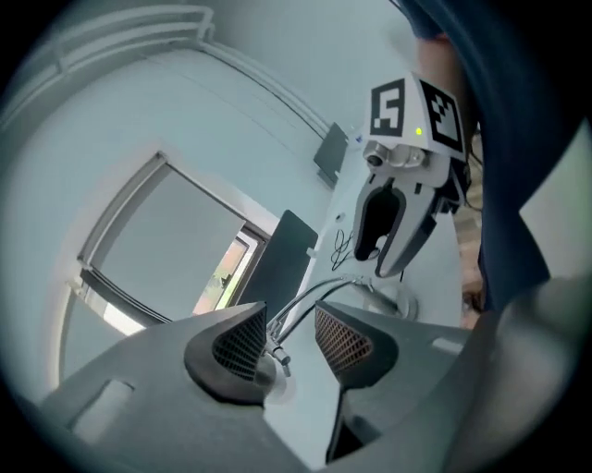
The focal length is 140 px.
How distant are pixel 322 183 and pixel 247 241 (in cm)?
76.2

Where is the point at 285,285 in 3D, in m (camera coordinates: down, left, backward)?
(0.223, 0.044, -0.593)

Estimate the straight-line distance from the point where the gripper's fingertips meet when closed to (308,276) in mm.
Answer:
581

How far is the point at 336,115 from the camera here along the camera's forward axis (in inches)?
44.75

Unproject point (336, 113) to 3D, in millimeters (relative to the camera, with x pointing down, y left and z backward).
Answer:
(-1238, -413, -1114)

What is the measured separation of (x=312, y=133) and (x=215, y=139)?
893 millimetres

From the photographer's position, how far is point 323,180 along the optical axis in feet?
3.434

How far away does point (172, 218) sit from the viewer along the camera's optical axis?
0.590 metres

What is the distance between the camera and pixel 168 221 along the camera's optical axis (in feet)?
1.891

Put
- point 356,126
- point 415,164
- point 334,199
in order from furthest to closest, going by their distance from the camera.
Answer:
point 356,126 > point 334,199 > point 415,164

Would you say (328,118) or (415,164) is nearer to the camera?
(415,164)

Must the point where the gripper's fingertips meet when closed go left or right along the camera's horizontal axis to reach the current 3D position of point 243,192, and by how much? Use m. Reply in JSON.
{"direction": "left", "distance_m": 0.260}

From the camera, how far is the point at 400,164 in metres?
0.106

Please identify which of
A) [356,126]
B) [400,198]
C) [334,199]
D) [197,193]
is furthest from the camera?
[356,126]

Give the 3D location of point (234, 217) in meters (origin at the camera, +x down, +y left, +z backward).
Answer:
(-0.109, 0.368, -0.803)

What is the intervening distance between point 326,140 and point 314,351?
51.34 inches

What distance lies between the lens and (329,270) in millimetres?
589

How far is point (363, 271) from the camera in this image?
46.2 cm

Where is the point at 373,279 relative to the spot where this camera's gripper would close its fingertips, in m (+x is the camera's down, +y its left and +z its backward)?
(0.091, -0.247, -0.302)

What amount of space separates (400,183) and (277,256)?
53.2 centimetres

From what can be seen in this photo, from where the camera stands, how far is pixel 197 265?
25.03 inches

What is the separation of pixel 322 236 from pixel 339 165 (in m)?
0.668

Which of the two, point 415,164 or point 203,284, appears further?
point 203,284

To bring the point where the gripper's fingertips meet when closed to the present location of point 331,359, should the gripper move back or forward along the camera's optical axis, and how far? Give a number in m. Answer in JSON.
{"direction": "back", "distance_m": 0.026}

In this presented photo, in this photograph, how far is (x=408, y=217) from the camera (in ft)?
0.343

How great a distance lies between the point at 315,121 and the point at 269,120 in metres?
0.505

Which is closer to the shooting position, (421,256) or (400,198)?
(400,198)
